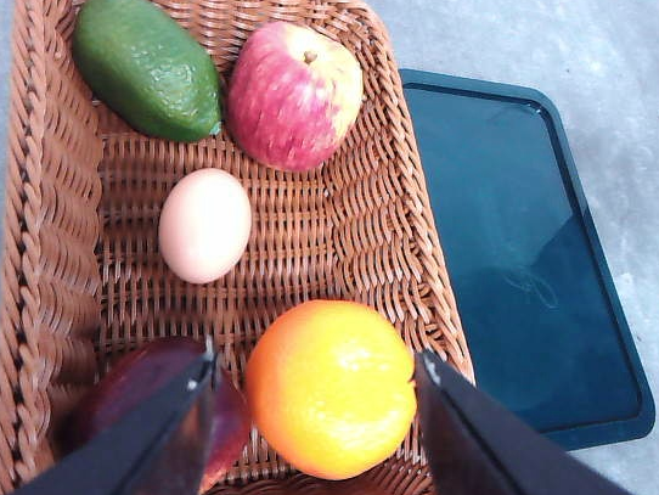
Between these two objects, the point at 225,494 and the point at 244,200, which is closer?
the point at 225,494

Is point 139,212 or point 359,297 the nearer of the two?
point 139,212

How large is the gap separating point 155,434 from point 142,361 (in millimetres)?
128

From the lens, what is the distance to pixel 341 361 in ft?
0.763

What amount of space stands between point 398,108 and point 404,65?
0.125m

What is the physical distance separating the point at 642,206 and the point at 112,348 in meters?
0.429

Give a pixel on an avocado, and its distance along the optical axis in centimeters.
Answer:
[147,67], 26.1 centimeters

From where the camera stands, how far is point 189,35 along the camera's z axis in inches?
10.82

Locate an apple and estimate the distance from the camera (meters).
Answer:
(293, 94), 0.267 meters

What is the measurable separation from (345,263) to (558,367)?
0.542 ft

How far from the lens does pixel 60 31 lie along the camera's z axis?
0.266m

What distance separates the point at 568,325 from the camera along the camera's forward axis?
0.385 meters

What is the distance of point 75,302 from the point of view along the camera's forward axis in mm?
237

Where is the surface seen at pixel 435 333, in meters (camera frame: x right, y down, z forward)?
(0.052, 0.043, 0.274)

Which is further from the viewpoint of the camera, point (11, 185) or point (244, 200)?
point (244, 200)

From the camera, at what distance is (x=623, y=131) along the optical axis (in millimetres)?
499

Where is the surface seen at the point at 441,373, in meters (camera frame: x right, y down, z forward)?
(0.023, 0.026, 0.113)

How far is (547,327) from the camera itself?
14.84 inches

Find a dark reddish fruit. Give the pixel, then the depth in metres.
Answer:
[156, 366], 0.208 metres

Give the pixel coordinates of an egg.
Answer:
[207,225]

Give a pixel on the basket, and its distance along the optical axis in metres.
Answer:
(45, 236), 0.217 metres

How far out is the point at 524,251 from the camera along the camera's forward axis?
0.395 m
